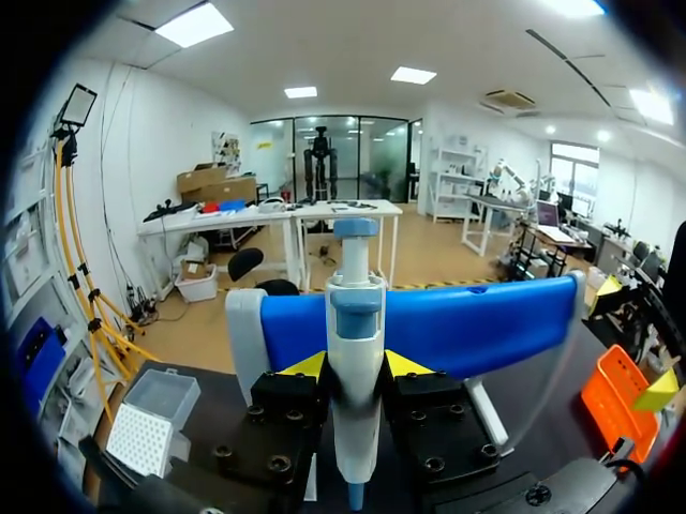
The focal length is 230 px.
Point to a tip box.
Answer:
(151,423)

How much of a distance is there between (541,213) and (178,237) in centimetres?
398.7

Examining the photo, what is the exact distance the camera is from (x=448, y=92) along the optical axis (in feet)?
9.490

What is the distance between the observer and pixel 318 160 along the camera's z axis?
2.639m

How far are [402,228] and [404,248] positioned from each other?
3.004 feet

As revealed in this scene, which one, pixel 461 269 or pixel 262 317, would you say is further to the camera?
pixel 461 269

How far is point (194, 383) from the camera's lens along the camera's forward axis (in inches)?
10.91

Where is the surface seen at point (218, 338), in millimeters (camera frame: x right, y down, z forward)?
(-1001, 522, 1399)

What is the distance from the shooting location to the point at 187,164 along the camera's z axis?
2.335m

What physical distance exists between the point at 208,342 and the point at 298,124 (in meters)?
5.255

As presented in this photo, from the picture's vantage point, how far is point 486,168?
12.936 feet

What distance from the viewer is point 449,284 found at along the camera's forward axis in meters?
2.112

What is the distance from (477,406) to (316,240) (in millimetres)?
3047

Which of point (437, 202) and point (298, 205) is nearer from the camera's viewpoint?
point (298, 205)

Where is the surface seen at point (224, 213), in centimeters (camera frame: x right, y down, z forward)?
(-101.8, -42.7, 154.2)

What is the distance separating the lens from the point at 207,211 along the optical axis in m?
1.567

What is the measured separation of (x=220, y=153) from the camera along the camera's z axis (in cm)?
323.8
